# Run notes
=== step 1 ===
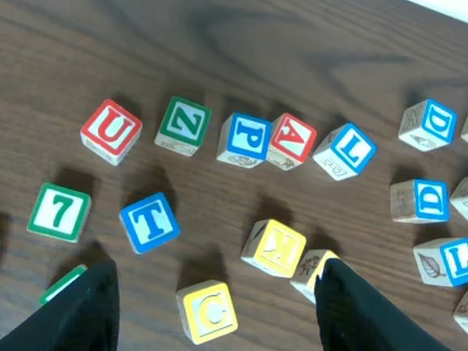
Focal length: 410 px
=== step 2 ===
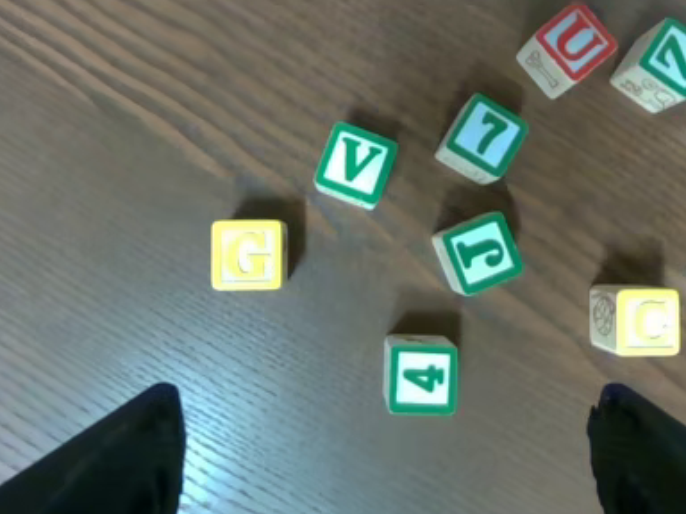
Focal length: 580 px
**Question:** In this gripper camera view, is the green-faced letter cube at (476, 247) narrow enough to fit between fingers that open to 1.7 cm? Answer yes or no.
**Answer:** No

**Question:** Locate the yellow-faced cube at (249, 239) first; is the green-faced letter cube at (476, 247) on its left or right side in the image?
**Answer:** right

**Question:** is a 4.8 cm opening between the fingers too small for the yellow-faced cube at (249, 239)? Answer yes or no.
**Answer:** No

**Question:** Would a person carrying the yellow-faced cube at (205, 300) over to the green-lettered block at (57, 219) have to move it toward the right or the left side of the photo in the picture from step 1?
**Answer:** left

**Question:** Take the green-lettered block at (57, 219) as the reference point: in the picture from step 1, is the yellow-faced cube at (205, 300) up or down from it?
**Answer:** down

